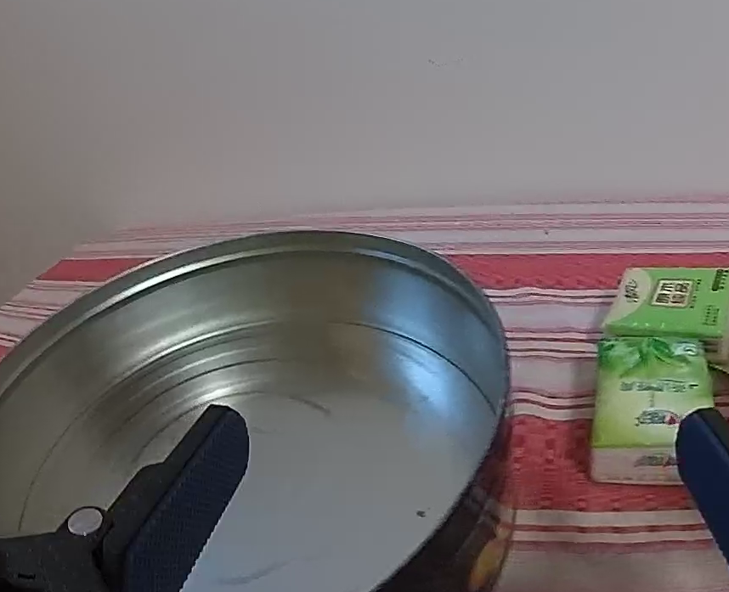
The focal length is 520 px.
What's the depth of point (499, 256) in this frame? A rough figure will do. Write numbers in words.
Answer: Three hundred seventy-three millimetres
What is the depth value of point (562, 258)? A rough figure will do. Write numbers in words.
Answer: Three hundred fifty-two millimetres
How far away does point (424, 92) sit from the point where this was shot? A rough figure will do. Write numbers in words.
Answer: Four hundred twenty-nine millimetres
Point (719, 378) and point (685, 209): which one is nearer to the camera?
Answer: Point (719, 378)
